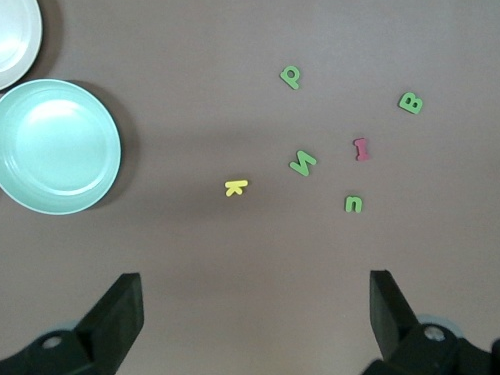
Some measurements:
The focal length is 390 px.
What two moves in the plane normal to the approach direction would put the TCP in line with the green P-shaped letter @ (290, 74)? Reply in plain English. You'd go 27 millimeters right and 103 millimeters up.
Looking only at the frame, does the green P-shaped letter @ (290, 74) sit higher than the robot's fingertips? Yes.
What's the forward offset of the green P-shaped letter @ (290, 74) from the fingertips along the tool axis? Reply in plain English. Around 413 millimeters to go.
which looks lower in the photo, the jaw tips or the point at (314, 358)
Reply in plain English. In the photo, the point at (314, 358) appears lower than the jaw tips.
